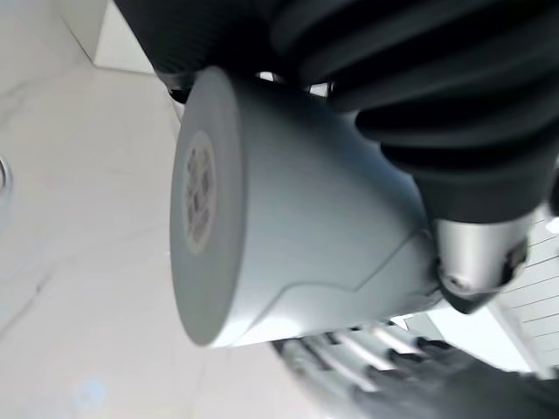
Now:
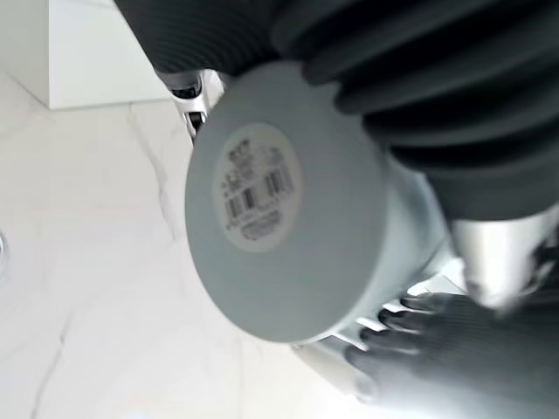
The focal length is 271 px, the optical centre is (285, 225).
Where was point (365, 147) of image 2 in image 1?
moved
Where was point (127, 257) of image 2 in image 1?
[124, 240]
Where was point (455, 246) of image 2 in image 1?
on the gripper
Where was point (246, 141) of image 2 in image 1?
moved
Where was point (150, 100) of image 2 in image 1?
hidden
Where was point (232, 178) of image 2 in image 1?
moved
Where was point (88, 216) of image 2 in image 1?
[98, 191]
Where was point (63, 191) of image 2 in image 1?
[81, 160]
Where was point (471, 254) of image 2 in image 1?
on the gripper
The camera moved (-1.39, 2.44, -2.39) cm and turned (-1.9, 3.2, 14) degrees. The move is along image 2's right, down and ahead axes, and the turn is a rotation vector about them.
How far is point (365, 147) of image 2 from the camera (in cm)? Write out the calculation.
Same point in image 1: it moved, so can't triangulate
Estimated depth: about 6.3 cm
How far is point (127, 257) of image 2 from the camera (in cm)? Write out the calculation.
Same point in image 1: (124, 240)
Lens distortion: small
With the camera's turn undone = (124, 240) rotated by (1.9, -3.2, -14) degrees = (111, 273)
Parallax in x = 111 - 127 = -16 px
Pixels from centre = 111 - 285 = -174 px
Depth = (focal length * move right - pixels from centre * move ahead) / parallax = (271 * (-1.39) - (-174) * (-2.39)) / (-16) = (-376.69 - 415.86) / (-16) = -792.55 / (-16) = 49.5 cm
